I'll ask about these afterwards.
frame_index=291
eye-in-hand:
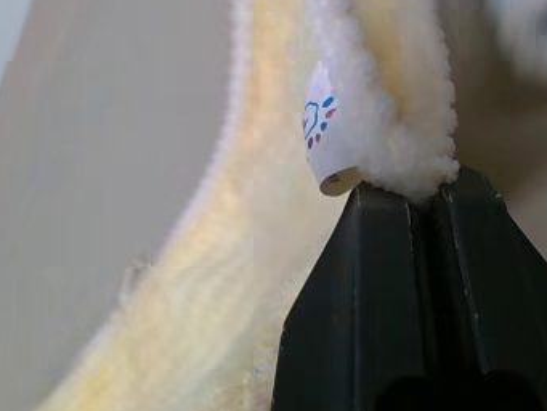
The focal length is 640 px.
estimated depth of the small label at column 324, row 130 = 3.7 inches
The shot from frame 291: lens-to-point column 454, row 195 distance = 2.9 inches
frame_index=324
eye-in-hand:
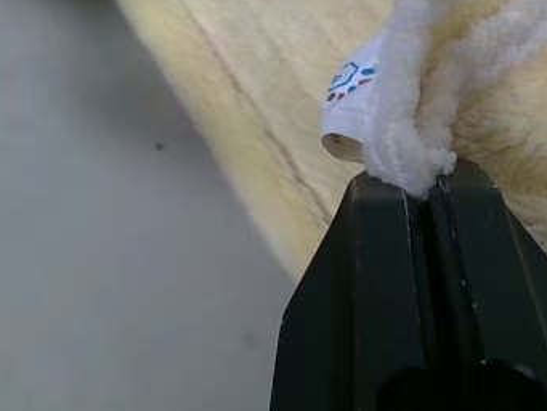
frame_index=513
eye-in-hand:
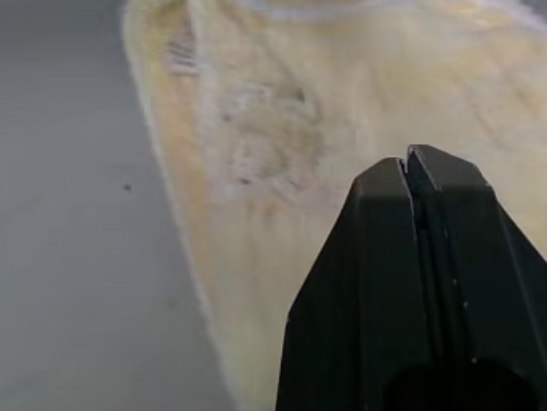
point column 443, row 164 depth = 3.2 inches
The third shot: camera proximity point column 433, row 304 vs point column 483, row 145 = Point column 433, row 304
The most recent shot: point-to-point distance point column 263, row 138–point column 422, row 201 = 3.3 inches
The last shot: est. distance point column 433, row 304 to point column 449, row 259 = 0.2 inches
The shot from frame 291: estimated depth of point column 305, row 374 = 2.5 inches
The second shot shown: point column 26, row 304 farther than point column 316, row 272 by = 3.5 inches
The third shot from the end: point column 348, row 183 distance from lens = 3.6 inches
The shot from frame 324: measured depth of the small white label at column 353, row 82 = 3.5 inches
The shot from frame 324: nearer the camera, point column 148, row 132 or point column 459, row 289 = Point column 459, row 289
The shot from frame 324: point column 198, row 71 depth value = 5.5 inches
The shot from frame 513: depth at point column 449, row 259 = 2.6 inches
